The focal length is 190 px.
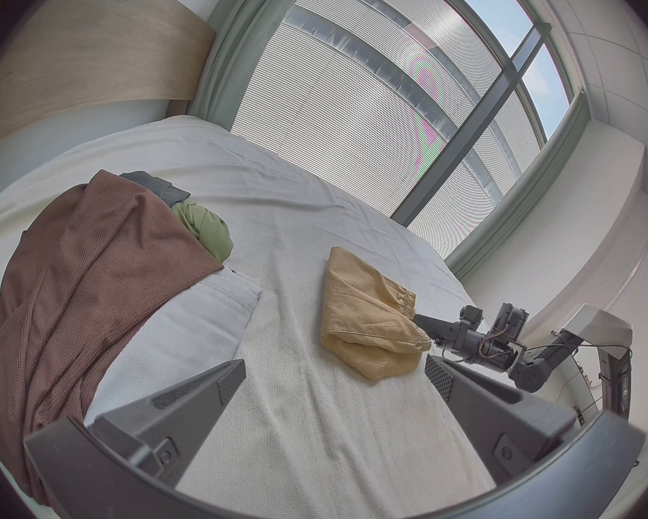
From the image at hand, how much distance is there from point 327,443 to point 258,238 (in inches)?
14.31

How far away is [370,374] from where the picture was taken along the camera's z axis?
0.889ft

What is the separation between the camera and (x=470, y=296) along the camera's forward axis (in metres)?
1.660

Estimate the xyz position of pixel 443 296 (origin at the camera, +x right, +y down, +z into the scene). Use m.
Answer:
(0.513, 0.157, 0.742)

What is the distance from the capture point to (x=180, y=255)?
0.219m

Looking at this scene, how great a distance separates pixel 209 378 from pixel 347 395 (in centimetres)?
24.0

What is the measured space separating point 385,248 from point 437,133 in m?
1.081

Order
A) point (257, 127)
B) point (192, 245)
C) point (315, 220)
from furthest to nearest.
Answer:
point (257, 127) > point (315, 220) > point (192, 245)

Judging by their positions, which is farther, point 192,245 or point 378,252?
point 378,252

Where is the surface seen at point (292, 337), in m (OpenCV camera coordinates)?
(-0.046, 0.113, 0.268)

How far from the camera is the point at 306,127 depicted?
1.019m

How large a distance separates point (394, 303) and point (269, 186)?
51.3cm

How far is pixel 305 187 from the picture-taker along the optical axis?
795 millimetres

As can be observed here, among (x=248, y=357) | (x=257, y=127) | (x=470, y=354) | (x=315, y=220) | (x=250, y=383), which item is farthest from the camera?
(x=257, y=127)

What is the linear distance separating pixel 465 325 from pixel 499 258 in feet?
6.389

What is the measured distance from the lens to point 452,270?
169.8cm

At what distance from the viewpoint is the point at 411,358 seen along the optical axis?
32.7 cm

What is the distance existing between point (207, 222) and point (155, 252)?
95 millimetres

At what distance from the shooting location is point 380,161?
121.6cm

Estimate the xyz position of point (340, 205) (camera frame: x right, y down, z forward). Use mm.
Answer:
(71, -240, 838)

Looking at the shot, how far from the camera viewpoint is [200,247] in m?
0.251

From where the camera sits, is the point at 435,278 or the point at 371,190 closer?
the point at 435,278

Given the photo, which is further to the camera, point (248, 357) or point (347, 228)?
point (347, 228)
